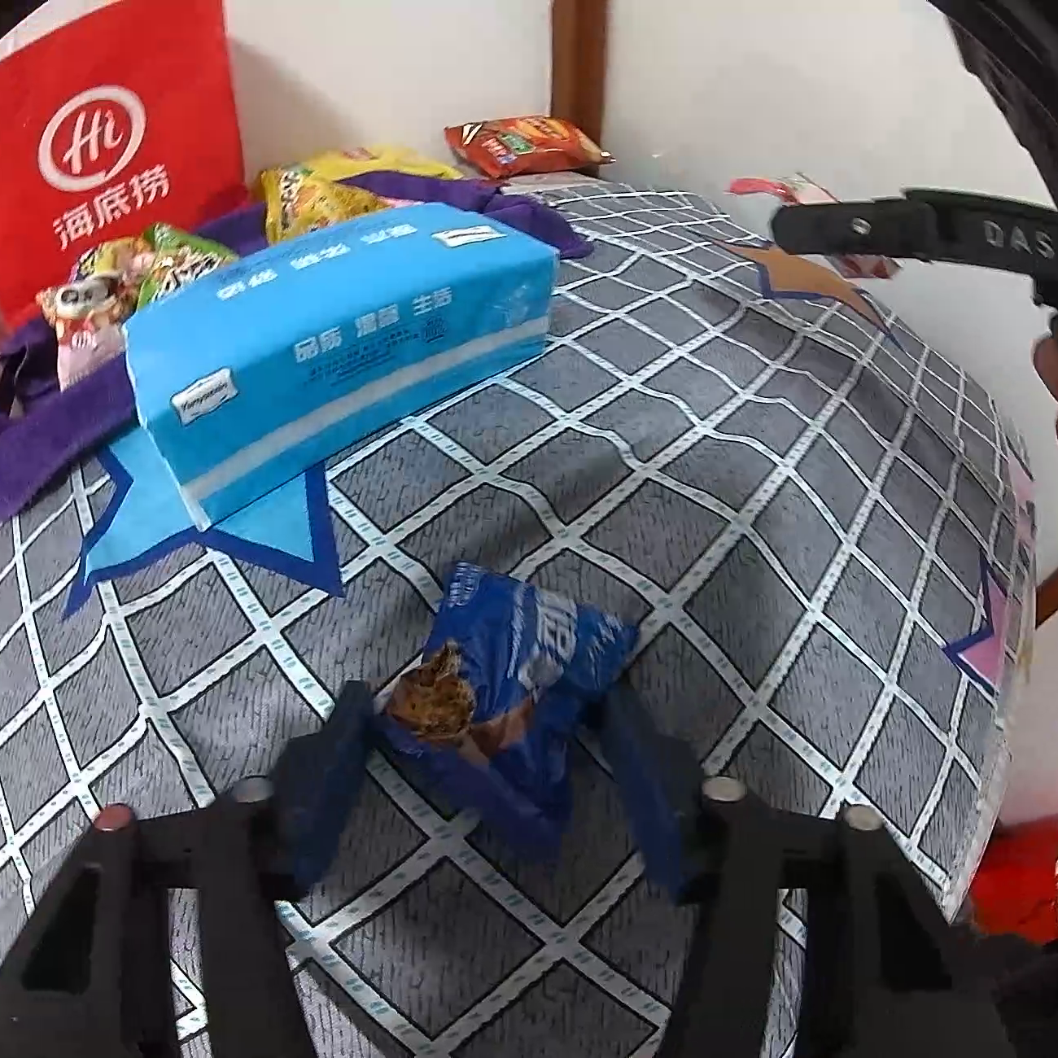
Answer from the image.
Prompt: Is it the dark blue snack packet or the blue tissue pack at [334, 332] that's closer to the camera? Reply in plain English.
Response: Pretty sure it's the dark blue snack packet.

Prompt: How wide is the dark blue snack packet, for grasping purposes? Reply in plain English.
Response: 4.0 centimeters wide.

